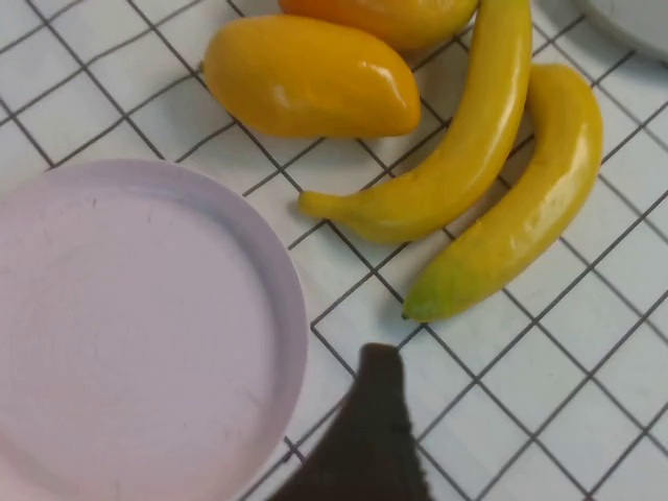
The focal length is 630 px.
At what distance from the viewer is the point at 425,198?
0.33m

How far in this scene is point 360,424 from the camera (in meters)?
0.08

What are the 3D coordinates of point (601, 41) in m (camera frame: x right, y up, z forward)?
(0.172, 0.138, 0.401)

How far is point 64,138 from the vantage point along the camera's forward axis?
1.190 feet

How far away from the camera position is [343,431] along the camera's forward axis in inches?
3.25

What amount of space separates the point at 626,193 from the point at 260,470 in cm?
25.7

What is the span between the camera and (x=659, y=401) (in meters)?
0.33

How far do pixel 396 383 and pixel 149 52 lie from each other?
1.120 ft

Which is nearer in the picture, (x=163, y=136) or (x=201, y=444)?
(x=201, y=444)

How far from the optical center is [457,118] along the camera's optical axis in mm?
342

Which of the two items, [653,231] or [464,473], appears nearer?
[464,473]

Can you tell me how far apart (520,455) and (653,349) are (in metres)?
0.10

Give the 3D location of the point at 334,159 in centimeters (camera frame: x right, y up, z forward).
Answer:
(0.3, 5.8, 36.7)

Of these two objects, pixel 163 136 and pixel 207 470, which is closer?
pixel 207 470

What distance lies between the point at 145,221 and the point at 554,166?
22.1cm

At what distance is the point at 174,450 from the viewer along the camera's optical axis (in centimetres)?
31.6

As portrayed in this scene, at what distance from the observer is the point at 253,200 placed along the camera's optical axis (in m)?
0.36

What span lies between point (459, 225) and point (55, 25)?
270 mm

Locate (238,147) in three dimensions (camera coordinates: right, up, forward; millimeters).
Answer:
(-53, 65, 367)

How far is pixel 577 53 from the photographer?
15.67 inches
